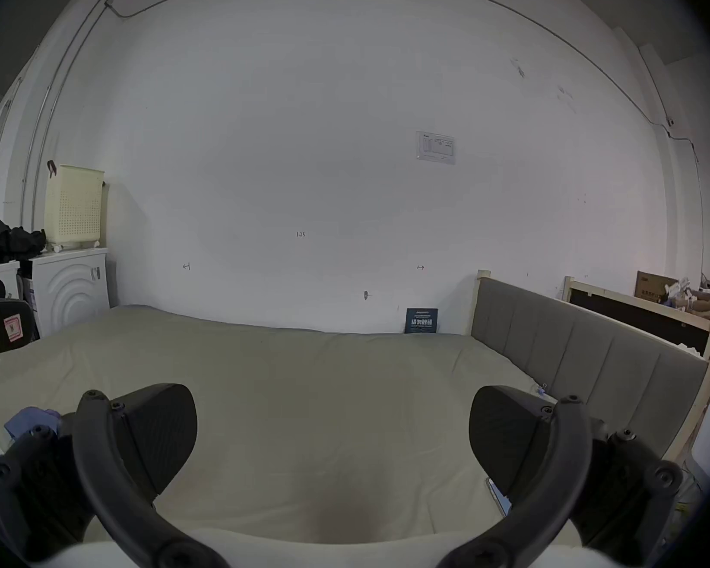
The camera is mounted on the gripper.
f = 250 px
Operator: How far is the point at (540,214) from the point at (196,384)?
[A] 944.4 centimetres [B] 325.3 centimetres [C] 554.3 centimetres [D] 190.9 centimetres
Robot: D
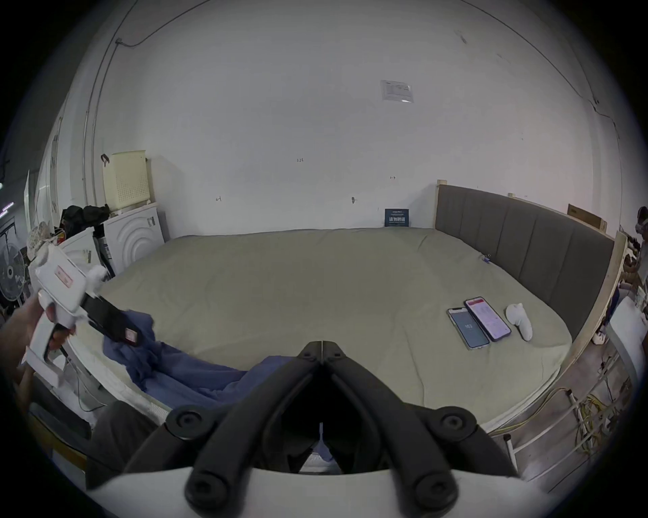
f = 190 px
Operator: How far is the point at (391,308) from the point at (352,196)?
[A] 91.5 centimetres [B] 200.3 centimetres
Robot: A
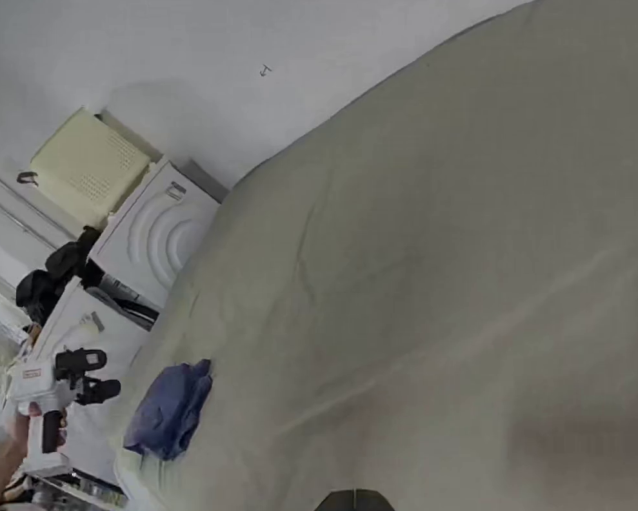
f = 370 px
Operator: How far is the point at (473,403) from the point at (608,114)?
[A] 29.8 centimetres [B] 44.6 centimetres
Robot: A
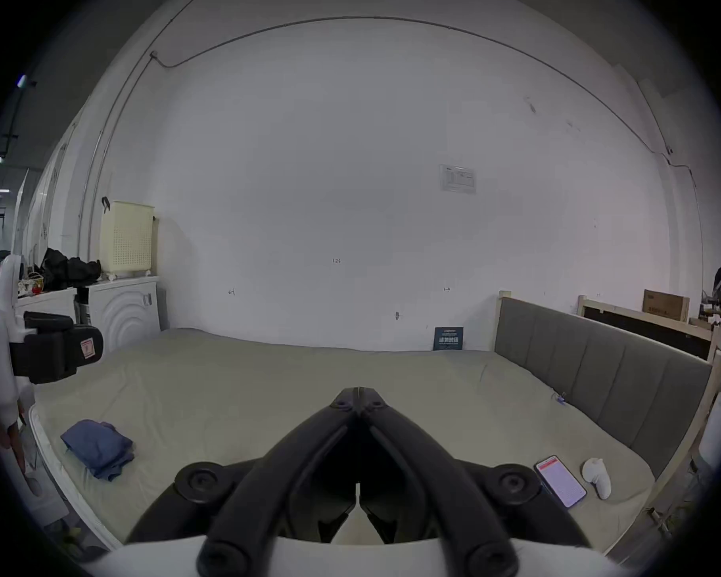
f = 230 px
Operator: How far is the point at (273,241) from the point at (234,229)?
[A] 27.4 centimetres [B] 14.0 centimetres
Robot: A
